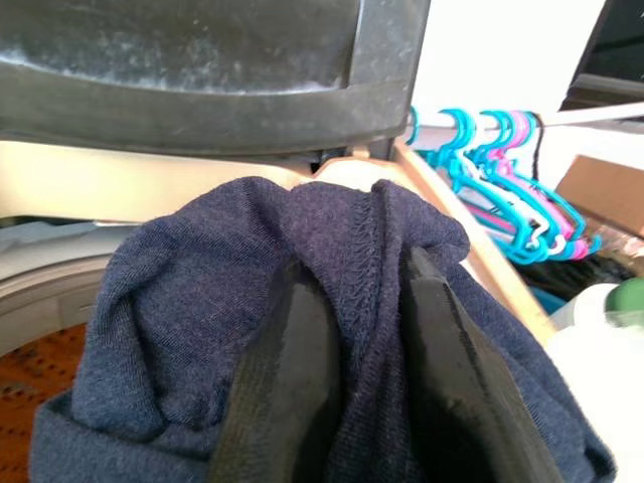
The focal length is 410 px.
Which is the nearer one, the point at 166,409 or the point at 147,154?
the point at 166,409

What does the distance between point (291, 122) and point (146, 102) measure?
110 millimetres

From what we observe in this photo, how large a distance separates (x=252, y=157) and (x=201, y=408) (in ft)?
0.928

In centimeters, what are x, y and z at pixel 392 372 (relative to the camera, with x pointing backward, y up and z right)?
(-6.5, -2.2, 1.1)

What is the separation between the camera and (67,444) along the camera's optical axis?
0.267 ft

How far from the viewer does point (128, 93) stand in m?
0.296

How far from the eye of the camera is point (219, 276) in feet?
0.334

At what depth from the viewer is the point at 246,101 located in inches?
12.46

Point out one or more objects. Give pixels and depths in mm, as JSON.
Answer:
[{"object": "raised dark lid", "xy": [192, 70], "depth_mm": 301}]

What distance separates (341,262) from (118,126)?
0.294 m

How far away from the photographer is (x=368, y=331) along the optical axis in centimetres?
6.6

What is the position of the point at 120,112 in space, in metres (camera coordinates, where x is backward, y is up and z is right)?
(-0.301, 0.091, -0.150)

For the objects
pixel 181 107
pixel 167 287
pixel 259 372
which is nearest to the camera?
pixel 259 372

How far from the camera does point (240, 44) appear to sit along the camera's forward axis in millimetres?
299

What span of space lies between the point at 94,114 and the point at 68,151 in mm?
40

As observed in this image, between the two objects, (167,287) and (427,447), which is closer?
(427,447)

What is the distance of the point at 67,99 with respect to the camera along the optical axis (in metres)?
0.290

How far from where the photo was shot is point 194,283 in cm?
10.1
